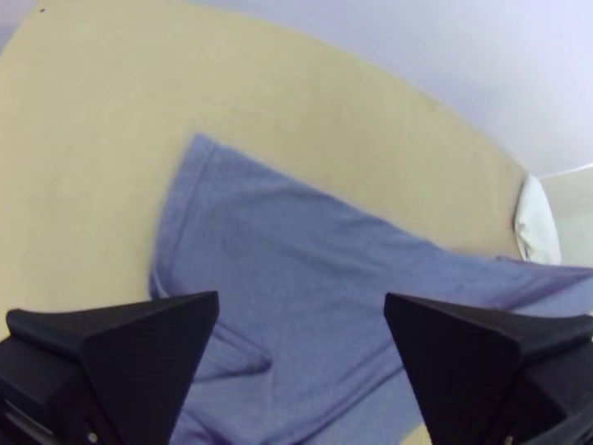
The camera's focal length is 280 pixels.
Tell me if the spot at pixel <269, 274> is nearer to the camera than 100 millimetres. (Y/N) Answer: N.
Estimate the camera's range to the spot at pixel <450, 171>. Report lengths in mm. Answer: The spot at pixel <450, 171> sits about 385 millimetres away.
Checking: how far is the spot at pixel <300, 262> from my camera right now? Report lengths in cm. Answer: It's about 25.1 centimetres away.
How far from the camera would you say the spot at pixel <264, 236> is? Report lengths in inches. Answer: 9.5 inches or so.
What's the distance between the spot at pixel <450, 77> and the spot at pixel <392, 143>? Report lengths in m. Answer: It's about 0.311 metres.
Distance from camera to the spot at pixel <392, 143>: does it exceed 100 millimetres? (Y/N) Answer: Y.
